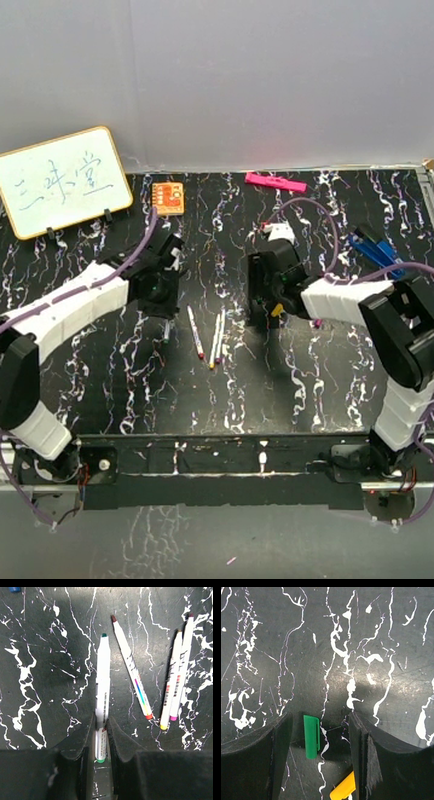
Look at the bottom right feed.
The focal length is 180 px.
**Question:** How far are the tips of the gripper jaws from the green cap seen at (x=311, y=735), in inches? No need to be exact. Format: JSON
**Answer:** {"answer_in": 1}

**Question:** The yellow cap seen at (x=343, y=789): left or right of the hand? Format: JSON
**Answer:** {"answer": "right"}

